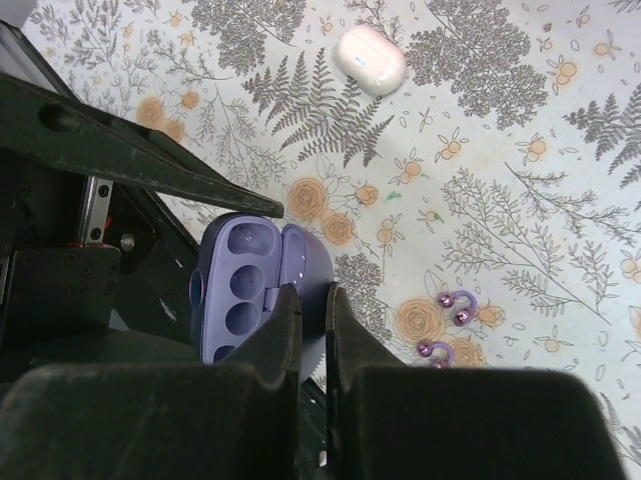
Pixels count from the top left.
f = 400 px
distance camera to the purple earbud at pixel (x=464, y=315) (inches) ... 11.8
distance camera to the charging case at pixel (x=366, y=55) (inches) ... 12.6
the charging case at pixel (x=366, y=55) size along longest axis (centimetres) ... 6.5
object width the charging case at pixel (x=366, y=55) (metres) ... 0.039
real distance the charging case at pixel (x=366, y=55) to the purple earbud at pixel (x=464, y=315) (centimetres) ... 22.3
